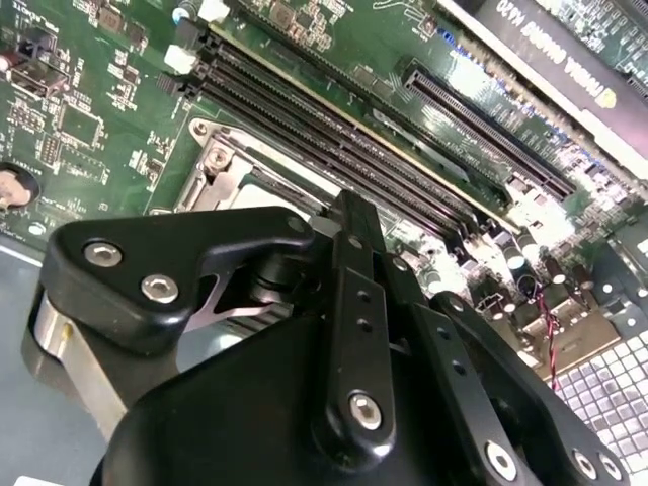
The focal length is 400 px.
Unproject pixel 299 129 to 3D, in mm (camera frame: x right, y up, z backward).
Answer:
(-10, 47, -168)

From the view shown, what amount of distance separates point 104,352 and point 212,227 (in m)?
0.036

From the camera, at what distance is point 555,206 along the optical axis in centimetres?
18.6

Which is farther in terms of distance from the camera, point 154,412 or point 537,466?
point 537,466

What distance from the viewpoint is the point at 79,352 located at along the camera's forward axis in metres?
0.070

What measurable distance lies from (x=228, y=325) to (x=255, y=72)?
0.499ft

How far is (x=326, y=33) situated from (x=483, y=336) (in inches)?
4.58

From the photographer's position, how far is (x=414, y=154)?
0.143 metres

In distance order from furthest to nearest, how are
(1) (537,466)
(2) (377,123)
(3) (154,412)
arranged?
(2) (377,123)
(1) (537,466)
(3) (154,412)

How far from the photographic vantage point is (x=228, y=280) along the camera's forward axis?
0.099 m

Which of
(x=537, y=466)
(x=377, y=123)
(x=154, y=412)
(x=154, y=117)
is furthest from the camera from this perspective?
(x=154, y=117)

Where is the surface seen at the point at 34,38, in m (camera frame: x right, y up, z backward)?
(-0.110, 0.077, -0.152)

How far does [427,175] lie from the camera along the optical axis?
17.4 cm

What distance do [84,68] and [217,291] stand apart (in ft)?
0.406

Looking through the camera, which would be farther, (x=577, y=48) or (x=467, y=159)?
(x=467, y=159)

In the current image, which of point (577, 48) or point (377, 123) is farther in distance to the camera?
point (377, 123)

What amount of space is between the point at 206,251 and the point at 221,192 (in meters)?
0.101

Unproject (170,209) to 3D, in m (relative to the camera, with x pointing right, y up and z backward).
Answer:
(-0.075, 0.016, -0.198)

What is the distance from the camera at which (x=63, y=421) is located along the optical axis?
17.8 cm

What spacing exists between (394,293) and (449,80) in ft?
0.307

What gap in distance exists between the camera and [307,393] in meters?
0.069

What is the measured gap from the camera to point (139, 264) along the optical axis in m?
0.074

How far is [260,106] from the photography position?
0.164m
